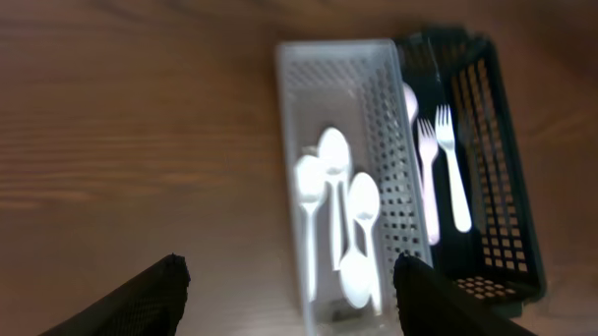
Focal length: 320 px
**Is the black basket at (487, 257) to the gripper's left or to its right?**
right

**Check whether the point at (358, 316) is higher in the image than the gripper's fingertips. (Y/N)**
N.

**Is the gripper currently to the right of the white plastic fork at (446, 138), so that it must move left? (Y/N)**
N.

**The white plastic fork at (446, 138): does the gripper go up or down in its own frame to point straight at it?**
down

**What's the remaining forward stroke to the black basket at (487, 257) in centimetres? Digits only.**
21.8

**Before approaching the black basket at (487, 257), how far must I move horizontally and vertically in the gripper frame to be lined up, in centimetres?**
right by 23.9, down by 20.0

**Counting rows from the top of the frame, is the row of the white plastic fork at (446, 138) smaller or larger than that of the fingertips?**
Smaller.

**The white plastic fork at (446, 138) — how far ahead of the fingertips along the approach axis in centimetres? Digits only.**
31.1

